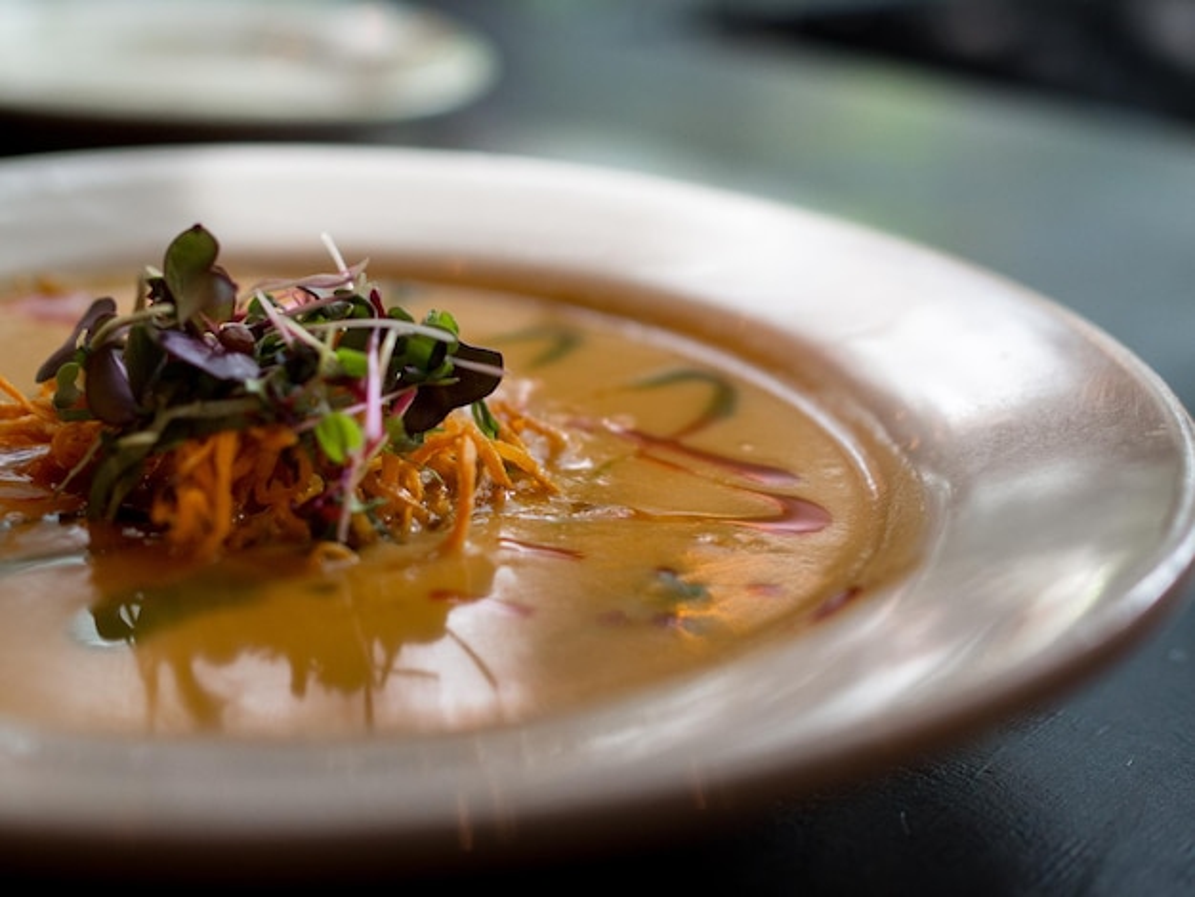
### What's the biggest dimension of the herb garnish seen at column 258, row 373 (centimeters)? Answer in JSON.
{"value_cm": 6.2}

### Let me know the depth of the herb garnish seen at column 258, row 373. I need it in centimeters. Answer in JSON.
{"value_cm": 30.8}

